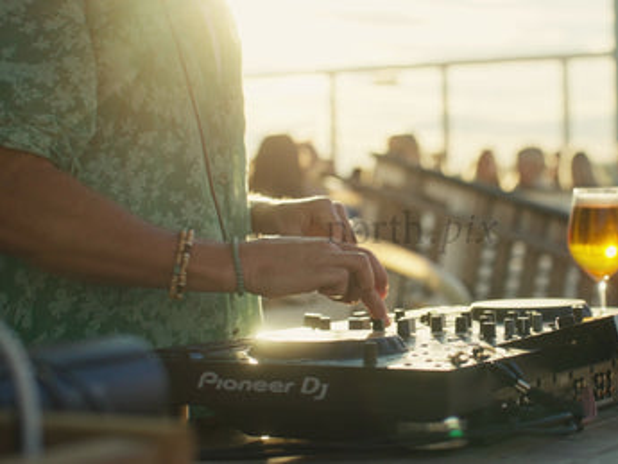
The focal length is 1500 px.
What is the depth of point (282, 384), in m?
1.349
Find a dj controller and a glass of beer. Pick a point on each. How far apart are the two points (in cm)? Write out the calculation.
Dj controller: pixel (443, 368), depth ≈ 129.5 cm
Glass of beer: pixel (599, 233), depth ≈ 212.9 cm
Offset across the image ≈ 26.4 cm
Depth offset = 212.9 - 129.5 = 83.4 cm
Distance = √(offset across the image² + depth offset²) = √(26.4² + 83.4²) = 87.5 cm
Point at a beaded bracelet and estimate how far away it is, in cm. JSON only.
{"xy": [181, 264], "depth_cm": 153.0}
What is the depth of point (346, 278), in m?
1.541
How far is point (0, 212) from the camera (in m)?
1.508
